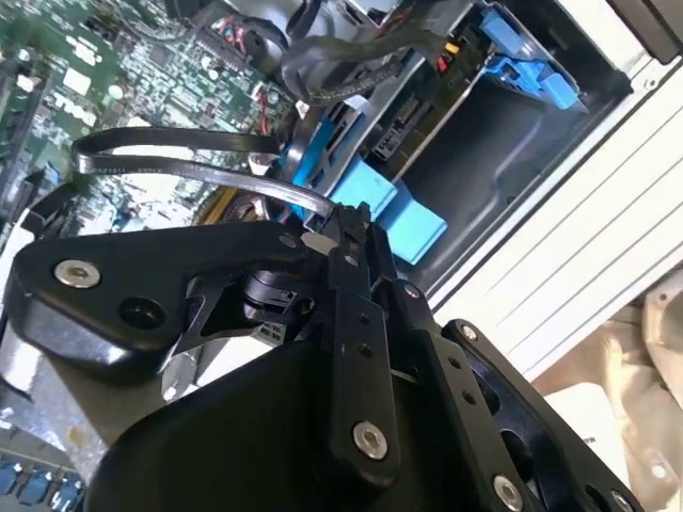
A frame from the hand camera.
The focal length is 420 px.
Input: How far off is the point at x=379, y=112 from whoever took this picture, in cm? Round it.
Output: 18 cm
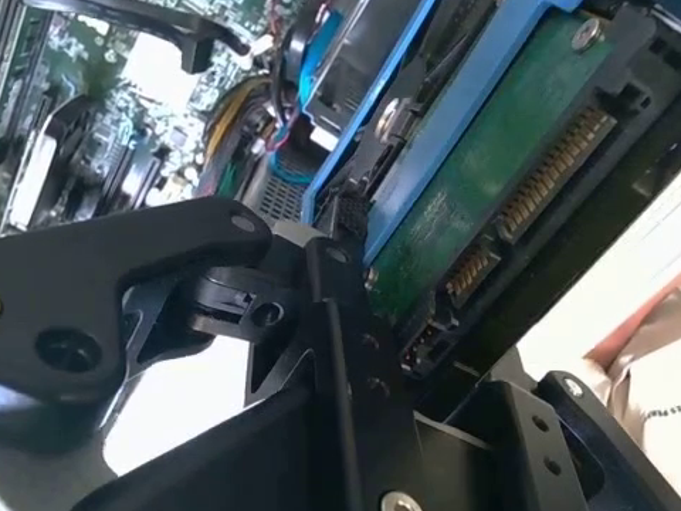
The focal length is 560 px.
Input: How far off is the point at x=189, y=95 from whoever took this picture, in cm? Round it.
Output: 40 cm
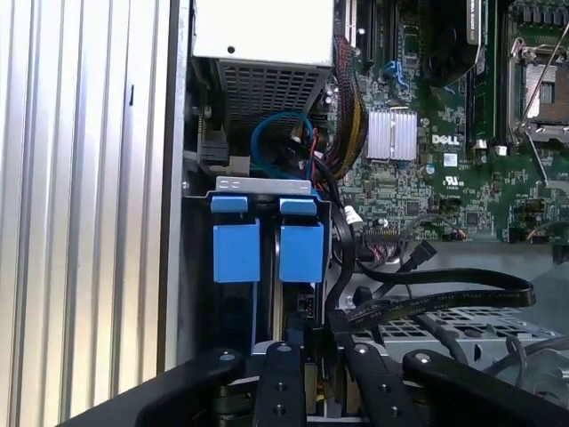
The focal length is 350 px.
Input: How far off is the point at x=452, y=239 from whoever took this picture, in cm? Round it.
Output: 31 cm
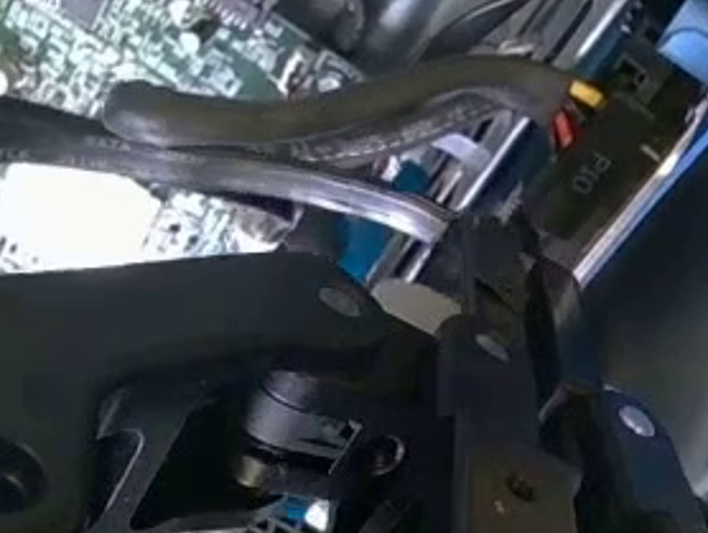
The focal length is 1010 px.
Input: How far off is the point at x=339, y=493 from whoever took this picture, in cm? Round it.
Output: 11 cm
